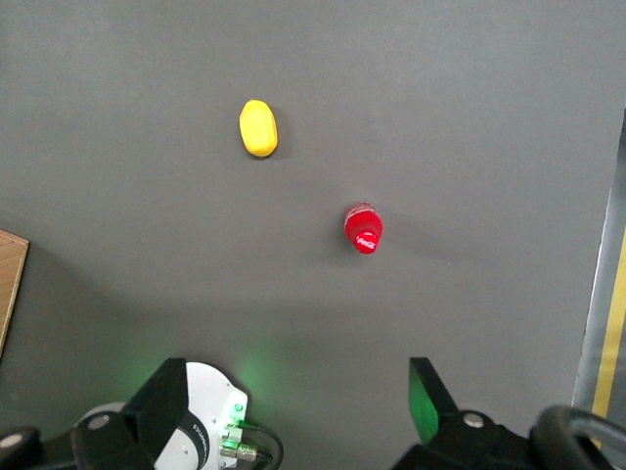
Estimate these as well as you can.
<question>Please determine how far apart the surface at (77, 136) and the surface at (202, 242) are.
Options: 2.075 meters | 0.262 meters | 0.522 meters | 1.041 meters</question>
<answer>0.262 meters</answer>
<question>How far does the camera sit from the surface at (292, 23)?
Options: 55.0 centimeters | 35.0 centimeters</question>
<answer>55.0 centimeters</answer>
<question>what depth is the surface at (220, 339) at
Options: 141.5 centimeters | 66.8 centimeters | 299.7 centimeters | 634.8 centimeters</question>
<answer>66.8 centimeters</answer>
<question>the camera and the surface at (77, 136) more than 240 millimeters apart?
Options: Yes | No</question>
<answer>Yes</answer>
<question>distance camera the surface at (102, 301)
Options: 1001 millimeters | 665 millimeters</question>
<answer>665 millimeters</answer>
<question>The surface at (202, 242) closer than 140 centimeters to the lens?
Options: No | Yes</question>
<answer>Yes</answer>
